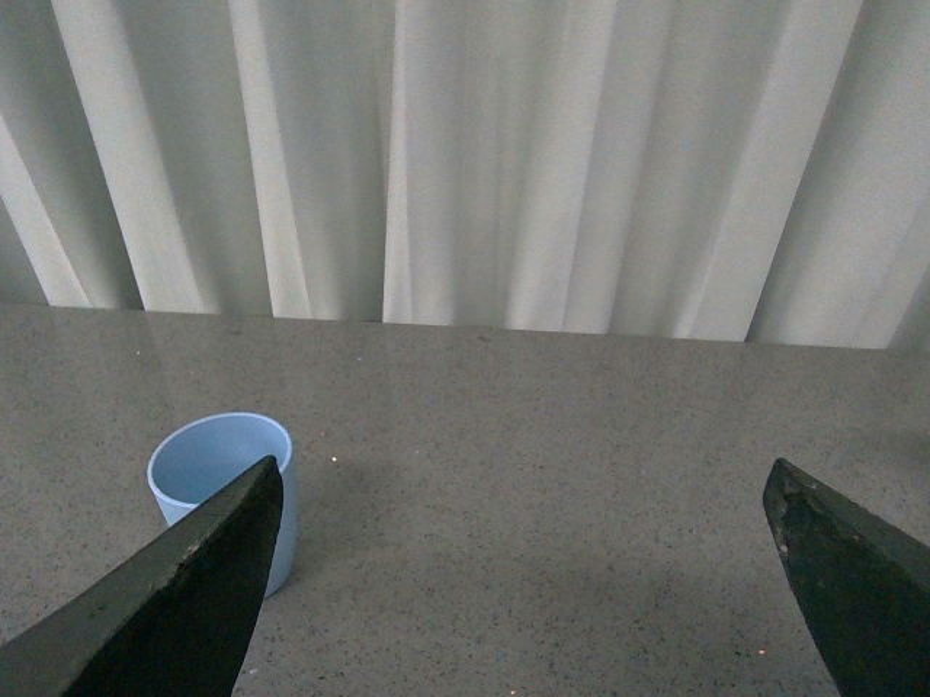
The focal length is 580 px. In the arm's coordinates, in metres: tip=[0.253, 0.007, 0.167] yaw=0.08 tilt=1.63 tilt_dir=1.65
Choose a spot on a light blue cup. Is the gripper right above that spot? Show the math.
Light blue cup: at (214, 468)
Going straight down, the gripper lands: below the image
Gap right in the image ≈ -0.163 m
Gap up in the image ≈ 0.217 m
Image right, in the arm's axes = (cos(yaw), sin(yaw)) = (cos(0.08), sin(0.08)) = (0.997, 0.080)
Image up, in the arm's axes = (-sin(yaw), cos(yaw)) = (-0.080, 0.997)
Move = gap right · image right + gap up · image up = -0.163 · (0.997, 0.080) + 0.217 · (-0.080, 0.997) = (-0.180, 0.203) m
Target = tip + move = (0.253, 0.007) + (-0.180, 0.203) = (0.073, 0.210) m
Distance to move = √((-0.180)² + 0.203²) = 0.271 m
Lined up (within 0.02 m)? 0.271 ≥ 0.02, so no
